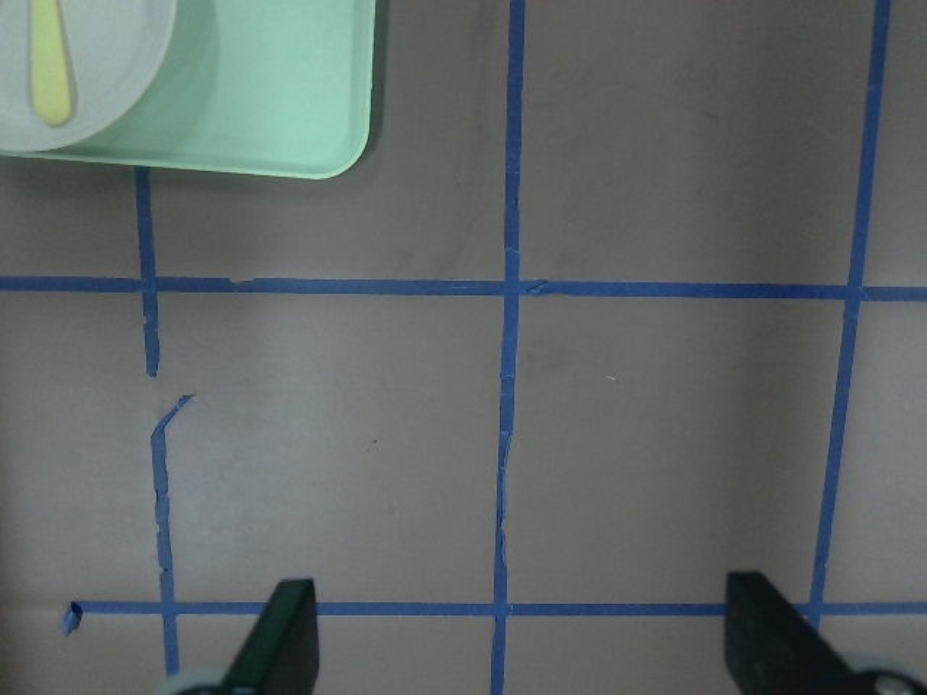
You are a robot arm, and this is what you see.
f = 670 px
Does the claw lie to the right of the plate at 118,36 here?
Yes.
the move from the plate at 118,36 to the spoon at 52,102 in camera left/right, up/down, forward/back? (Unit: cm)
Left: 4.2 cm, down: 4.0 cm, forward: 0.2 cm.
